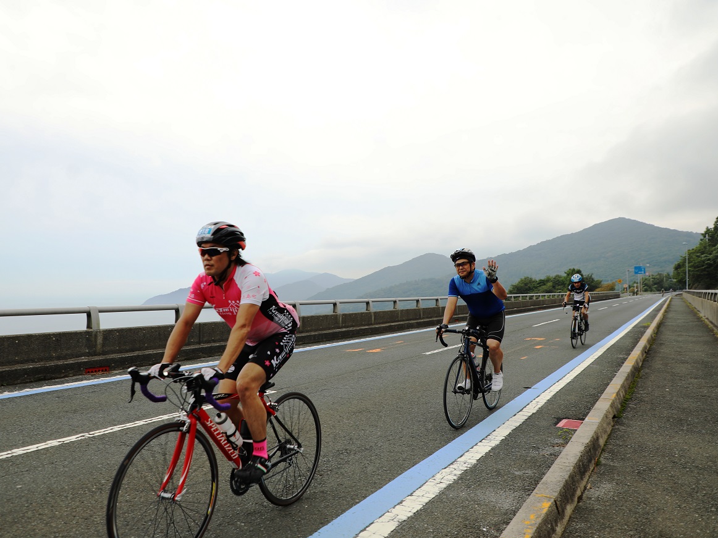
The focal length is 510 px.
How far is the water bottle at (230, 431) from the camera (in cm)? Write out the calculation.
Edge pixels: (216, 413), (241, 446)
True span ≈ 25.0 cm
Span in pixels = √((241 - 216)² + (446 - 413)²) = 41 px
Distance = focal length × true span / span in pixels = 510 × 25.0 / 41 = 311.0 cm
